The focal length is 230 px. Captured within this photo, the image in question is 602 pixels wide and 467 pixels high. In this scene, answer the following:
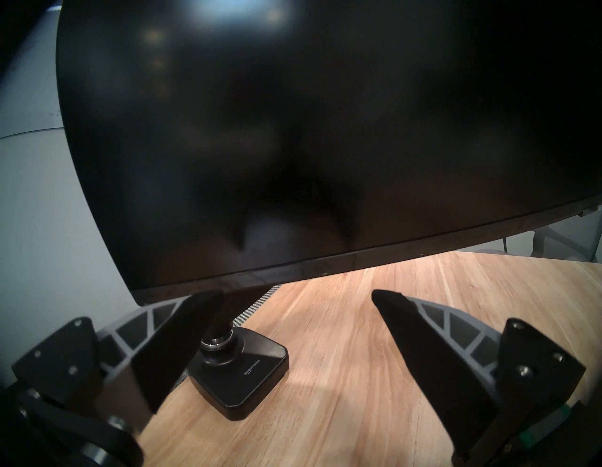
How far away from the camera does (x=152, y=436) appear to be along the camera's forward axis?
16.9 cm

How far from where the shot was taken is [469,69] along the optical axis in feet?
0.323

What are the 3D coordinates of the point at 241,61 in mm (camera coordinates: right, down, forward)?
(-27, -80, 98)

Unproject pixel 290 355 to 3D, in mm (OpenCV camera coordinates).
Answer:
(-12, 158, 282)

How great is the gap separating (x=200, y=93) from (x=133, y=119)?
0.133 feet

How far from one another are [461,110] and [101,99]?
0.194 m

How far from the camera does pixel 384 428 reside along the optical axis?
0.186 meters

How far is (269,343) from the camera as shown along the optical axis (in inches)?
10.64

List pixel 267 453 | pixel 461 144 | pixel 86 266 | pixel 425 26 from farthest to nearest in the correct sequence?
pixel 86 266 → pixel 267 453 → pixel 461 144 → pixel 425 26

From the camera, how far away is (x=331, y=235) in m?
0.137

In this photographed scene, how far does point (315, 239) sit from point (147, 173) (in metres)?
0.103

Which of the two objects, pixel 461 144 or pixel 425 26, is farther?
pixel 461 144

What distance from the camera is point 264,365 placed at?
0.789 feet

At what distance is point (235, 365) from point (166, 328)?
0.676 feet

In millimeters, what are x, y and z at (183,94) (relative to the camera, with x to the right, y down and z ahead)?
(-58, -68, 103)

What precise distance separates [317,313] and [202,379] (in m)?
0.198

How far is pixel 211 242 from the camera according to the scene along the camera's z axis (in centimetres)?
13.6

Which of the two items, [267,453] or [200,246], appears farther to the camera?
[267,453]

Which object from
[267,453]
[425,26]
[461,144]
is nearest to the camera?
[425,26]

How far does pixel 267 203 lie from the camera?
128mm

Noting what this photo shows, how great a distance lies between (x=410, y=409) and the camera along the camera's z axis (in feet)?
0.664

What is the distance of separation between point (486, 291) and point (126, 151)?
568 millimetres

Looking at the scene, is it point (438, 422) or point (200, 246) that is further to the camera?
point (438, 422)
